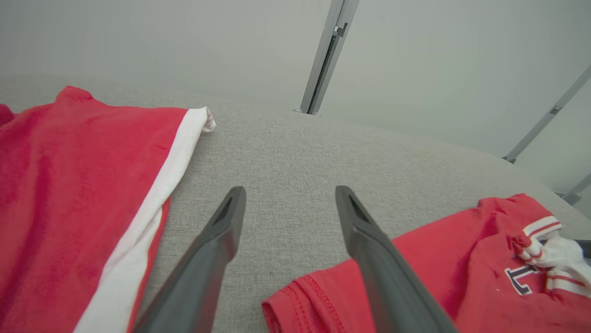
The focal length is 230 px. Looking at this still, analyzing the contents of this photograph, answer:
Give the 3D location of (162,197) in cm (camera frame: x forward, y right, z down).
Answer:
(16.2, -9.7, 1.4)

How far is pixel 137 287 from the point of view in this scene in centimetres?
12.0

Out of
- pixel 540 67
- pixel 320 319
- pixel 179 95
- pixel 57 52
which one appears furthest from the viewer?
pixel 540 67

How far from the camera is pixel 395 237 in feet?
0.682

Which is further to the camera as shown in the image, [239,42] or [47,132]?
[239,42]

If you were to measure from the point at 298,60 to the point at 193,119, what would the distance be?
0.543 metres

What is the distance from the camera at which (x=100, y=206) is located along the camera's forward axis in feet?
0.478

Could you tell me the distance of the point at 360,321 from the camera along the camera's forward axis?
0.133 meters

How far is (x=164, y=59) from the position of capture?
0.612m

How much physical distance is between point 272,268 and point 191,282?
0.331ft

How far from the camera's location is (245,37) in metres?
0.605

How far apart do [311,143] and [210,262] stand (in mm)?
253

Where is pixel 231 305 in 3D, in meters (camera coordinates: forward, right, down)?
(0.134, -0.039, 0.077)

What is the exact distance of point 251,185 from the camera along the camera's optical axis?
8.30 inches

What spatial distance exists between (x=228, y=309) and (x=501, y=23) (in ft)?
3.385

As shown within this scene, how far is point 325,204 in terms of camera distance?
21.8 centimetres

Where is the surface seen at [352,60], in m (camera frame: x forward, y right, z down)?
(0.684, 0.173, -0.359)

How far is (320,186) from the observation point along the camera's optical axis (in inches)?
9.30

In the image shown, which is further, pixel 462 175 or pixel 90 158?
pixel 462 175

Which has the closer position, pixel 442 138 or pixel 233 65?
pixel 233 65

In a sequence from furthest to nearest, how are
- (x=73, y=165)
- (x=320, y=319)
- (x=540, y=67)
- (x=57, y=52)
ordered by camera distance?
(x=540, y=67)
(x=57, y=52)
(x=73, y=165)
(x=320, y=319)

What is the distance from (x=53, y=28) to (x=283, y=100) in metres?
0.627

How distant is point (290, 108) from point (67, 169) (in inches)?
26.00
